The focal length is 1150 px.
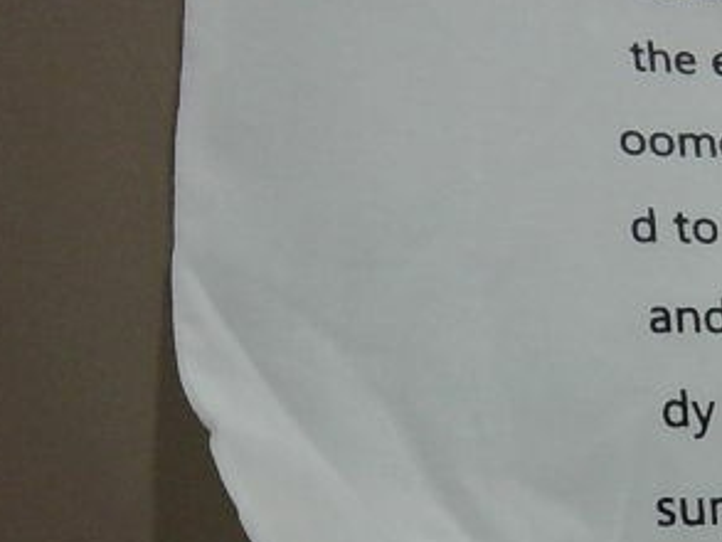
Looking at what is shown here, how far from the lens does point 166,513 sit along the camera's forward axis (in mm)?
243

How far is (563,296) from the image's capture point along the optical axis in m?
0.27

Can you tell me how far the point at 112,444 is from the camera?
0.25 metres

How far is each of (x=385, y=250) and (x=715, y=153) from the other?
0.288 ft

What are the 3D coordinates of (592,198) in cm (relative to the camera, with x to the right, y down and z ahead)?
(5.6, -1.8, 27.4)

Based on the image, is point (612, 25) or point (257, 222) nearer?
point (257, 222)

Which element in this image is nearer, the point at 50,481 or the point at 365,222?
the point at 50,481

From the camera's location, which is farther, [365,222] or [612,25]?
[612,25]

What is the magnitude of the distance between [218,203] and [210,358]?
0.04 meters

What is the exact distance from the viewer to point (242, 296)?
25.8cm

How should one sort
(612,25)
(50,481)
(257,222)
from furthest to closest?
(612,25) → (257,222) → (50,481)

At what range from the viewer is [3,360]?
0.820 ft

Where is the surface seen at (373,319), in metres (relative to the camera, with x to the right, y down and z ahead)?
(0.003, 0.011, 0.259)

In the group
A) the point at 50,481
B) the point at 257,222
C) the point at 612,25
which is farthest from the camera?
the point at 612,25

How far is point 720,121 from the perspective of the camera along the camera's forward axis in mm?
285

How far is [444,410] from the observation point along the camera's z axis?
25.4 cm

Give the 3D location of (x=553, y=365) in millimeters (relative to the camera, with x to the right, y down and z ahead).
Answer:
(44, 22, 260)

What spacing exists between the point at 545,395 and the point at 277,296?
6.5 cm

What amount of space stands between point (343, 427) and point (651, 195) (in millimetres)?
95

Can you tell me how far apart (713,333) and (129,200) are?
0.455ft

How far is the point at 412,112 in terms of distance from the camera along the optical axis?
276mm

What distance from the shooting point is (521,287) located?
10.45 inches

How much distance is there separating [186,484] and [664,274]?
0.12 meters
